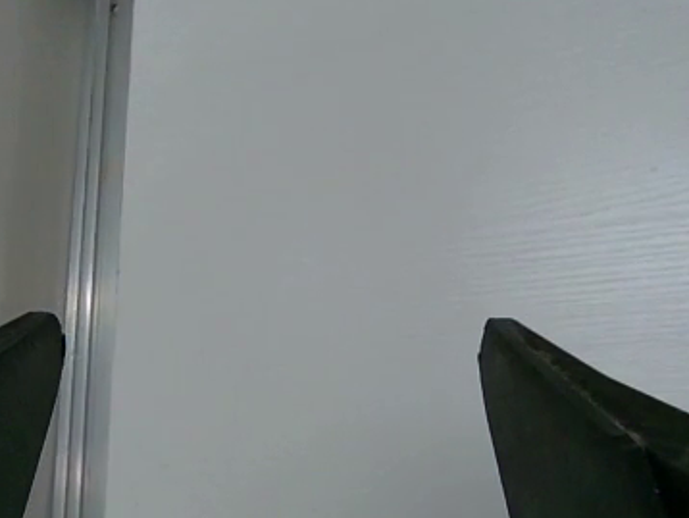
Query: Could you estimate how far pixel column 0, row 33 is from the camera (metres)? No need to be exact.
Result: 0.56
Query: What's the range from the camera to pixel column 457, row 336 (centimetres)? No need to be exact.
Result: 42
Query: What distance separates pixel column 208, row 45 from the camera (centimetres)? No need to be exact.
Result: 54
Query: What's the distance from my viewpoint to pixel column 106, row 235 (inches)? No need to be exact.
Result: 22
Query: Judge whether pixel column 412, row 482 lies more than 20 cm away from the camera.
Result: Yep
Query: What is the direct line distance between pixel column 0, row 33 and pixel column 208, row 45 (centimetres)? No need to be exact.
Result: 17
